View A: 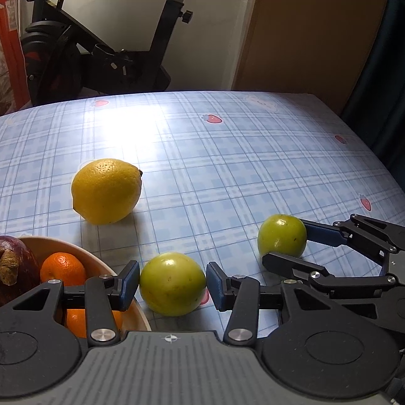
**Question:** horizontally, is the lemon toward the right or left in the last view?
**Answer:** left

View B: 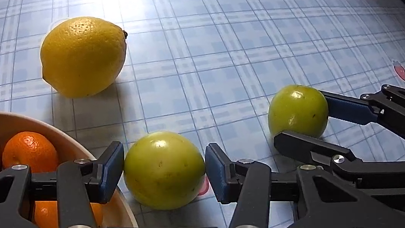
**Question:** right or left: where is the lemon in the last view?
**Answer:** left

